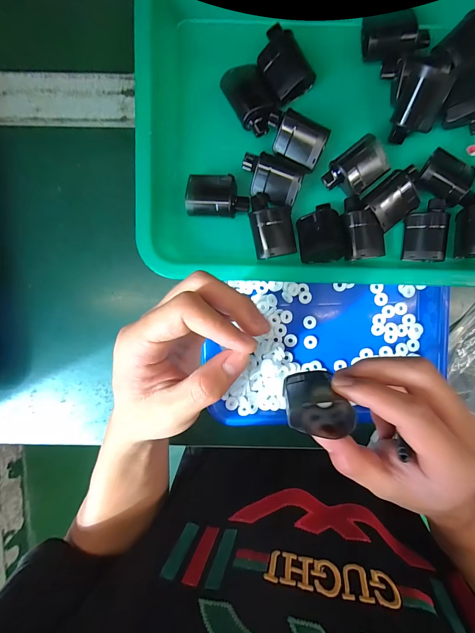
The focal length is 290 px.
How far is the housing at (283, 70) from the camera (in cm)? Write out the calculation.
Edges: (267, 30), (303, 94)
Physical size ≈ 6.6 cm
Apparent size = √((303 − 267)² + (94 − 30)²) = 73 px
Distance from the camera = focal length × physical size / apparent size = 290 × 6.6 / 73 = 26.2 cm
